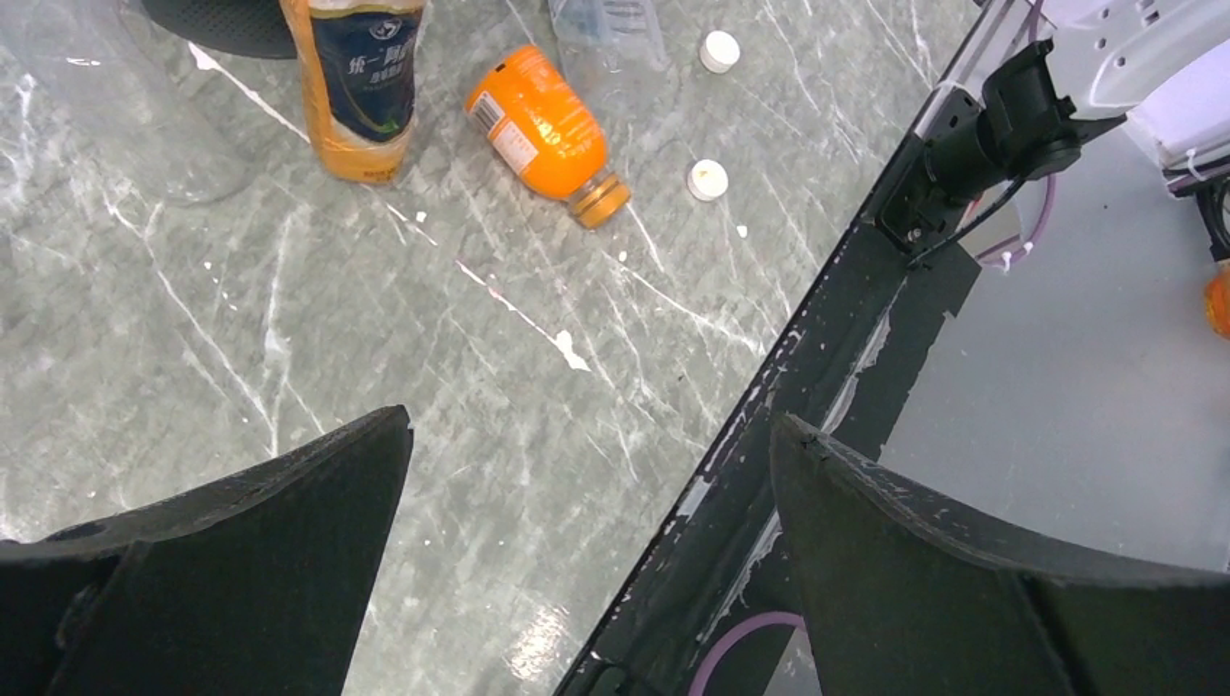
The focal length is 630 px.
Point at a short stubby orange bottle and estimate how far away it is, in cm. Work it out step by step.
Position in the image: (527, 109)
Opposite edges: (494, 69), (609, 216)
Size in pixels = sqrt((609 - 494)^2 + (216 - 69)^2) = 187 px
Real size ≈ 11.7 cm
Distance from the camera = focal length * real size / size in pixels = 630 * 11.7 / 187 = 39.4 cm
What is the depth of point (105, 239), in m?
0.353
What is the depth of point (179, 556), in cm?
7.0
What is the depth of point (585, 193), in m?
0.424
